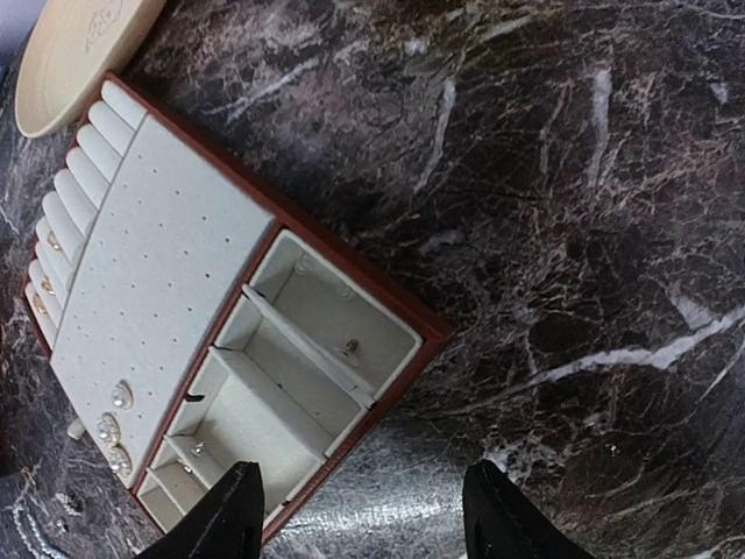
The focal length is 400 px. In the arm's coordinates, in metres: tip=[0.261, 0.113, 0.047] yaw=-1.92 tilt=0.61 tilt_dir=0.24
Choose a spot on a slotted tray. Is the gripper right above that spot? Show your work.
Slotted tray: pixel (175, 268)
Where the gripper would land: (401, 439)
Offset right in the picture ≈ -0.077 m
Offset up in the picture ≈ 0.058 m
Picture right, in the arm's axes = (cos(yaw), sin(yaw)) = (cos(-1.92), sin(-1.92)) = (-0.342, -0.940)
Picture up, in the arm's axes = (-sin(yaw), cos(yaw)) = (0.940, -0.342)
Move = offset right × picture right + offset up × picture up = -0.077 × (-0.342, -0.940) + 0.058 × (0.940, -0.342) = (0.081, 0.053) m
Target = tip + move = (0.261, 0.113) + (0.081, 0.053) = (0.342, 0.166) m
Distance to move = √(0.081² + 0.053²) = 0.097 m
Lined up (within 0.02 m)? 0.097 ≥ 0.02, so no
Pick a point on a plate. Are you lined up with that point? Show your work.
Plate: pixel (70, 52)
Where the gripper would land: (401, 439)
Offset right in the picture ≈ -0.253 m
Offset up in the picture ≈ 0.237 m
Picture right, in the arm's axes = (cos(yaw), sin(yaw)) = (cos(-1.92), sin(-1.92)) = (-0.342, -0.940)
Picture up, in the arm's axes = (-sin(yaw), cos(yaw)) = (0.940, -0.342)
Move = offset right × picture right + offset up × picture up = -0.253 × (-0.342, -0.940) + 0.237 × (0.940, -0.342) = (0.309, 0.157) m
Target = tip + move = (0.261, 0.113) + (0.309, 0.157) = (0.570, 0.270) m
Distance to move = √(0.309² + 0.157²) = 0.347 m
Lined up (within 0.02 m)? 0.347 ≥ 0.02, so no
